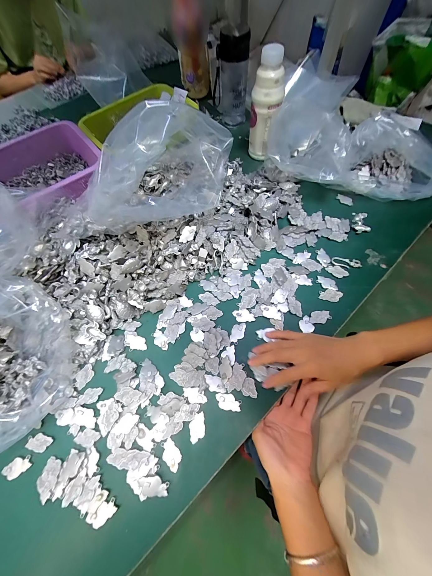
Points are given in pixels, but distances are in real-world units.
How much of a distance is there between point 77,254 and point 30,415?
246 millimetres

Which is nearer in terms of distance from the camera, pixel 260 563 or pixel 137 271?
pixel 137 271

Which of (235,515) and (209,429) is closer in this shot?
(209,429)

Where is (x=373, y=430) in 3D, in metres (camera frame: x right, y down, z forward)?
(0.148, 0.134, 0.208)

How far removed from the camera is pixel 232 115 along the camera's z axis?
2.106 feet

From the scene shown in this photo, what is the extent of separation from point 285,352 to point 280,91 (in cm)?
51.2

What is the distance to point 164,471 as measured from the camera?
296 mm

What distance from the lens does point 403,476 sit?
167 mm

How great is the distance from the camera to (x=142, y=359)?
36.2cm

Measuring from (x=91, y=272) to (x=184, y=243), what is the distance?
16.5 centimetres

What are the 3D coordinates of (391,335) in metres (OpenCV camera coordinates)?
(0.247, 0.067, 0.311)

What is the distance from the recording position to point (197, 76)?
65.3 cm

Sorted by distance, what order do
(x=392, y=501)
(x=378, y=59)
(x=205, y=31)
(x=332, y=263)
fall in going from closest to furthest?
(x=392, y=501) → (x=332, y=263) → (x=205, y=31) → (x=378, y=59)

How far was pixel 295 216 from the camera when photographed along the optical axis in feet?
1.533

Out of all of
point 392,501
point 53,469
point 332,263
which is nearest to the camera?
point 392,501

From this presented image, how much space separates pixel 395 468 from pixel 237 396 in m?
0.192

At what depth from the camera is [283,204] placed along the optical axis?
477 mm

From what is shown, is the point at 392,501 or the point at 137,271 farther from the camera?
the point at 137,271

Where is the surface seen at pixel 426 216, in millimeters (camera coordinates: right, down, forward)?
(433, -146, 453)

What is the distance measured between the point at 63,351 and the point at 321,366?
374mm

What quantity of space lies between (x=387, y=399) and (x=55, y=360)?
0.438m

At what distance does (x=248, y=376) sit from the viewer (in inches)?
13.35

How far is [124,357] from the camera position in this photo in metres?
0.364
